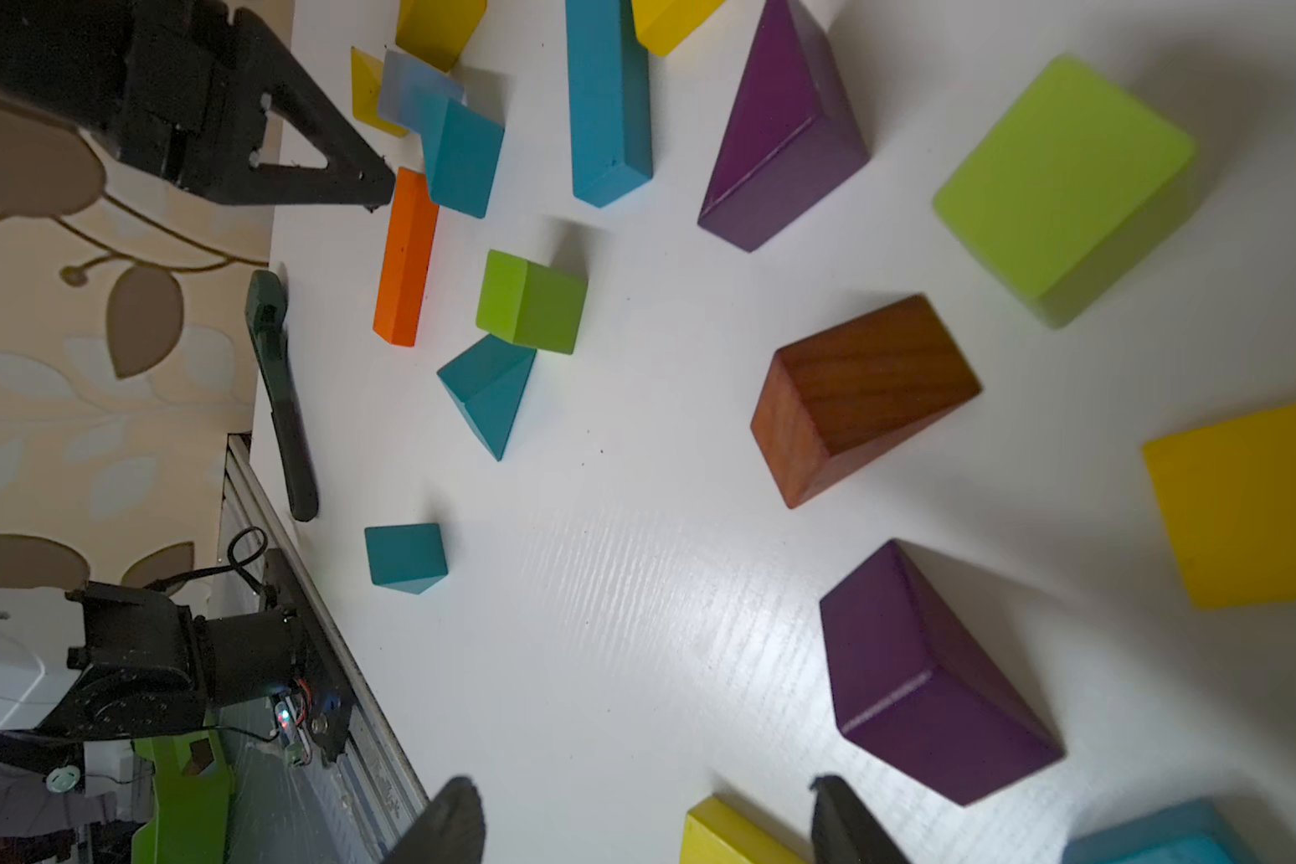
Operator: How much is the width of the purple wedge?
Robot: Roughly 3.6 cm.
